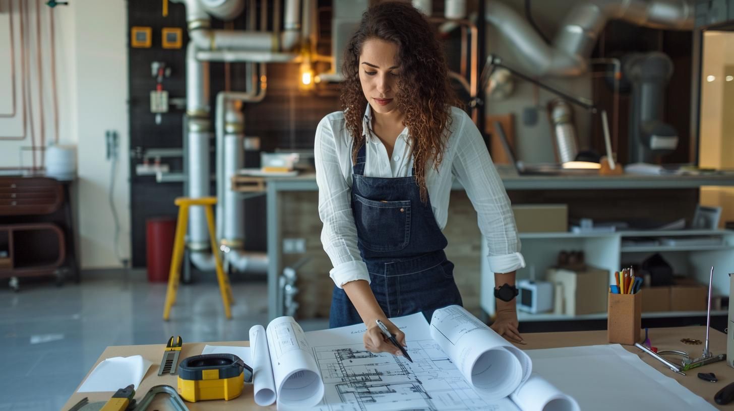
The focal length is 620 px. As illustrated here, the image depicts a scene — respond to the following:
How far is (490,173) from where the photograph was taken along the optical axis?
4.71ft

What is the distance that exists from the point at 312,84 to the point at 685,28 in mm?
3213

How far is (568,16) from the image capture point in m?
5.30

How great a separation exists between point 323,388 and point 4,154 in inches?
217

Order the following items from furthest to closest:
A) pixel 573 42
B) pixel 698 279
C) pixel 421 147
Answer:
1. pixel 573 42
2. pixel 698 279
3. pixel 421 147

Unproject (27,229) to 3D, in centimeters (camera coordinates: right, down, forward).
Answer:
(-294, 21, 539)

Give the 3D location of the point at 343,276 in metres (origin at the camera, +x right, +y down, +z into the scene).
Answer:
(-0.05, 0.15, 1.29)

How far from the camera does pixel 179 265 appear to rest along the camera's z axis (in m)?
4.26

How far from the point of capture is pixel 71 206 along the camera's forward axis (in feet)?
18.2

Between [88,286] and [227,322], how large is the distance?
5.89ft

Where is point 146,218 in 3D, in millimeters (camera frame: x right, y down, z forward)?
(-1996, 121, 5629)

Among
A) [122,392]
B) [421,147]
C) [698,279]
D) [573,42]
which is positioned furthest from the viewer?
[573,42]

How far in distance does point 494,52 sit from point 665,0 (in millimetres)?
1430

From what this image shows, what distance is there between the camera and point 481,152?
144cm

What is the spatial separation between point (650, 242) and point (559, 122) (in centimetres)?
199

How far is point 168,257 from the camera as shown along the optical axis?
545cm

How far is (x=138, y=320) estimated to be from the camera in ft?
14.3

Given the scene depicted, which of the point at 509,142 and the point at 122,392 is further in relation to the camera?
the point at 509,142

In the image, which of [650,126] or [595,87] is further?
[595,87]

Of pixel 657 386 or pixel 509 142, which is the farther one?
pixel 509 142

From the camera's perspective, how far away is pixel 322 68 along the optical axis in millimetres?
5609

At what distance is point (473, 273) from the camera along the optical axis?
13.5ft

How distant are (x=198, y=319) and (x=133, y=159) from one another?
1901 millimetres
